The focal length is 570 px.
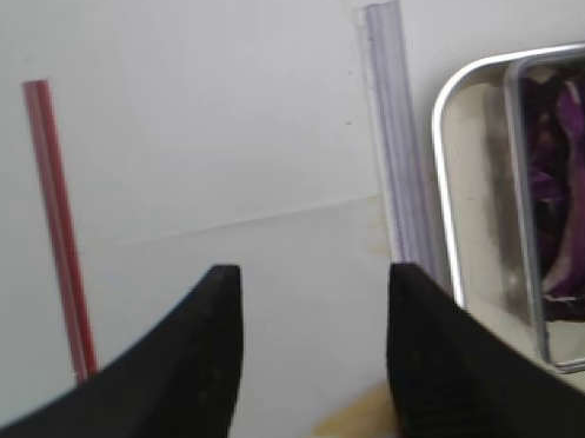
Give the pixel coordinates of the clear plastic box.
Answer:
(523, 213)

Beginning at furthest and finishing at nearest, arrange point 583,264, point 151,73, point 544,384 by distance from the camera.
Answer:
point 151,73 > point 583,264 > point 544,384

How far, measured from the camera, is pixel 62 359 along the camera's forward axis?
0.975ft

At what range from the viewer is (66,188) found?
0.284 metres

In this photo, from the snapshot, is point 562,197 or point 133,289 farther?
point 133,289

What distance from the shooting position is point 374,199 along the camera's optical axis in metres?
0.287

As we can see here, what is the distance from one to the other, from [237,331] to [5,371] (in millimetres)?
231

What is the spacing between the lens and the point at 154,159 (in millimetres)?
283

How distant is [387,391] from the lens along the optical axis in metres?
0.302

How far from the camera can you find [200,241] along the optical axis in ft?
0.948

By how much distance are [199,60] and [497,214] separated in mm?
165

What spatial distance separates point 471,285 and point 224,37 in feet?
0.570

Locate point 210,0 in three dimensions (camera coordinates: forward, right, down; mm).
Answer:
(271, -40, -105)

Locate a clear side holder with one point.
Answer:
[394, 141]

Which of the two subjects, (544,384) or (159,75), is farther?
(159,75)

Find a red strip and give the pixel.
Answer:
[59,223]

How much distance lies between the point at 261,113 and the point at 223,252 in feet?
0.235

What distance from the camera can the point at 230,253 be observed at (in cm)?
29.0

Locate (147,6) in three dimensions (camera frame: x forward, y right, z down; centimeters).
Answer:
(27.2, -6.9, -10.1)

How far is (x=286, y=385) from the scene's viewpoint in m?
0.301

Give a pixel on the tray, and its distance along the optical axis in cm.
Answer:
[444, 141], 28.1 cm
